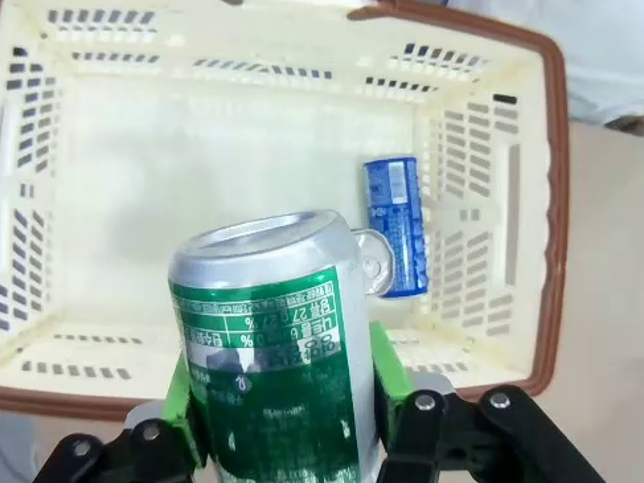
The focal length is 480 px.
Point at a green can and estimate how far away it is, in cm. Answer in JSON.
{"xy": [265, 328], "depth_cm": 10.7}
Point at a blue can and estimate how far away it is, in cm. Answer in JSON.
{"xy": [393, 222], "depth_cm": 42.6}
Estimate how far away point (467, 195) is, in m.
0.38
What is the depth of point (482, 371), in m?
0.31
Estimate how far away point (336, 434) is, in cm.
11.0
